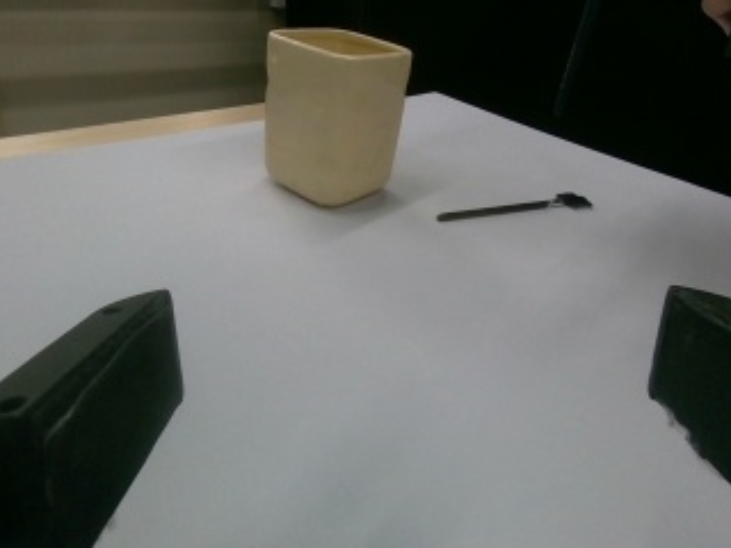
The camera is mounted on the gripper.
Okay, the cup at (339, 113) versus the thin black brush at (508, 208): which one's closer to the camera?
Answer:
cup
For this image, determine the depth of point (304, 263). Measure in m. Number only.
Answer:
0.309
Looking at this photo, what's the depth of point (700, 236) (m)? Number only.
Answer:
0.427
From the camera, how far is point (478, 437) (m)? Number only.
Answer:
0.216
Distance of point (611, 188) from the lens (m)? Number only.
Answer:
0.494
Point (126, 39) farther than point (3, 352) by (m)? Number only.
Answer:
1.175
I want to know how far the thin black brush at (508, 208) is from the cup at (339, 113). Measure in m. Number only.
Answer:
0.168
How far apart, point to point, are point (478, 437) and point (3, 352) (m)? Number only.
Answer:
0.214
